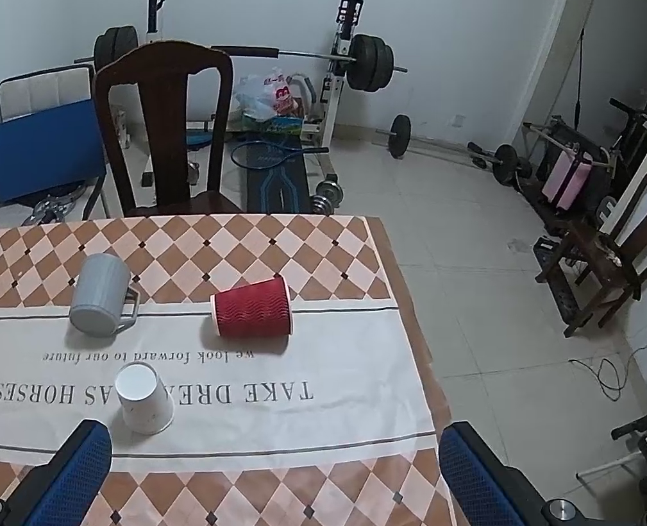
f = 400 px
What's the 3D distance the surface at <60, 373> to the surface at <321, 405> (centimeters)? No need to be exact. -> About 40 cm.
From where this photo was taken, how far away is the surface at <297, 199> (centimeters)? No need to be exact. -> About 190 cm.
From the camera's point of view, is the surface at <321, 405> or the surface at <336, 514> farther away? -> The surface at <321, 405>.
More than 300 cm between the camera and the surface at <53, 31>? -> No.
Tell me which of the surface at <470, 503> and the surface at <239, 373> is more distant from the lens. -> The surface at <239, 373>.
